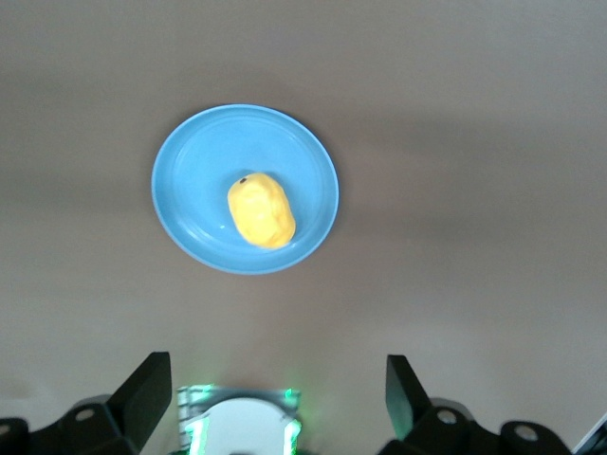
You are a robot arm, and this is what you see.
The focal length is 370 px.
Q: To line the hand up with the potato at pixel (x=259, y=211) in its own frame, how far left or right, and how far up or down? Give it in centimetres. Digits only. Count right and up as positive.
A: -3.4, 5.3
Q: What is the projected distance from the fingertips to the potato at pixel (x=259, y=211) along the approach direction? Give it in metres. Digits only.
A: 0.212
